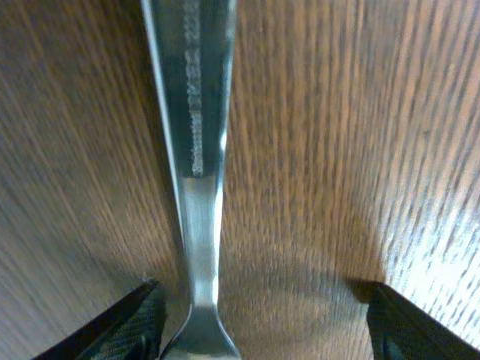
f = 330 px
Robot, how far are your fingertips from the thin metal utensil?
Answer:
2.9 inches
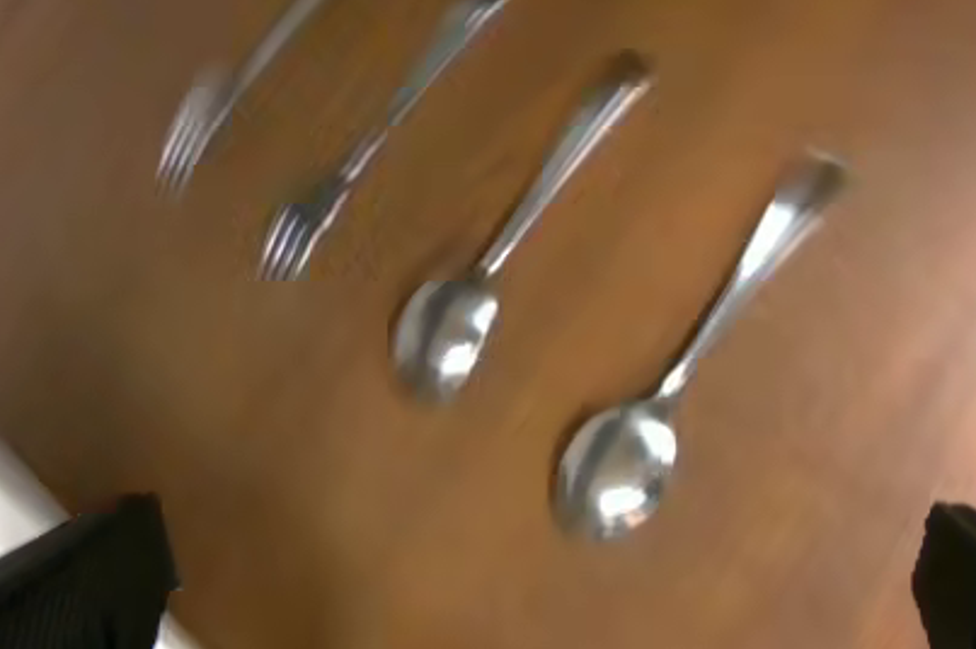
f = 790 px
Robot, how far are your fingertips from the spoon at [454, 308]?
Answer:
10.3 inches
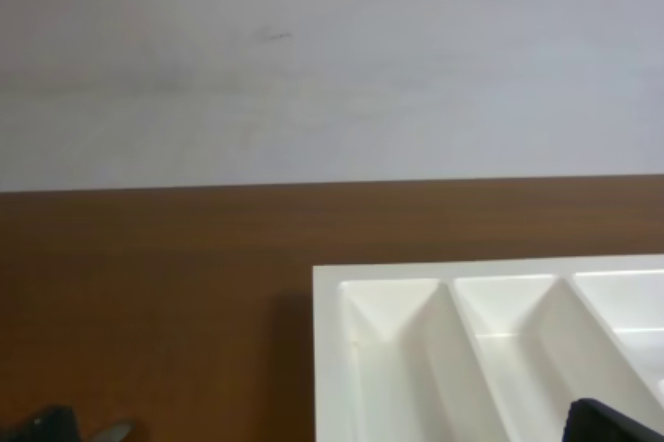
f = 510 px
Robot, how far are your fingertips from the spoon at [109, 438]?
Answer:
9.7 inches
